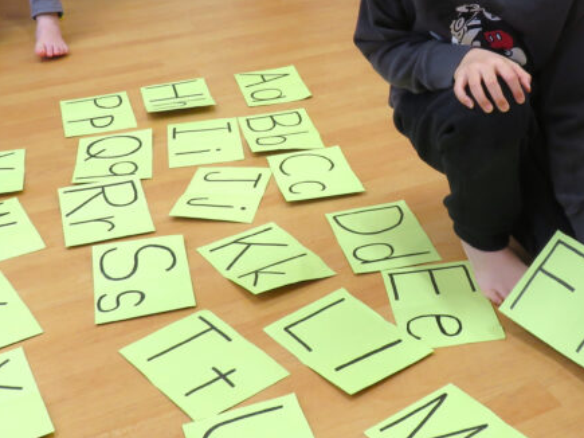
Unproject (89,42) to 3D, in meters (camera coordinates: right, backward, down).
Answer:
(-0.42, -1.96, -0.37)

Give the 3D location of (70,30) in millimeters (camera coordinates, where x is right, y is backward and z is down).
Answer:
(-474, -2036, -411)

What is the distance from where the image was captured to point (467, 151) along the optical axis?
101cm

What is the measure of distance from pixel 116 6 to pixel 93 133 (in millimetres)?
685

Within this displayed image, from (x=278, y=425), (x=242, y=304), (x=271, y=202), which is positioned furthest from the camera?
(x=271, y=202)

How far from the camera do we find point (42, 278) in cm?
122

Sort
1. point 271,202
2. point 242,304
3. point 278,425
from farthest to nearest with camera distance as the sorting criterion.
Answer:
point 271,202 → point 242,304 → point 278,425

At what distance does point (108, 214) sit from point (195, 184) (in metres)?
0.13

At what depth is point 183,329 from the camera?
1.09m

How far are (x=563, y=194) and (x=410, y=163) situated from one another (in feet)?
1.26

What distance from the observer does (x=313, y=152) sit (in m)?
1.45

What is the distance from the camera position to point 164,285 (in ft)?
3.85

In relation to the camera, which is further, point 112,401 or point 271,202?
point 271,202

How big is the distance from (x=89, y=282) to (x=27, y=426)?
0.83ft

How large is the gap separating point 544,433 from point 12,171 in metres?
0.91

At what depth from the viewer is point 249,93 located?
65.7 inches

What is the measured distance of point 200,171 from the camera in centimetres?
142

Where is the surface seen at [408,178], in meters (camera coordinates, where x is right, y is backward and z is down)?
(0.17, -1.37, -0.06)

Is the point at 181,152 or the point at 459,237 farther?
the point at 181,152

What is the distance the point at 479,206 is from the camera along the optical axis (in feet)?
3.49

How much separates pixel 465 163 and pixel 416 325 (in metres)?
0.19

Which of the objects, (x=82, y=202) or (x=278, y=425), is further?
(x=82, y=202)

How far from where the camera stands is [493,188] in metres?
1.04
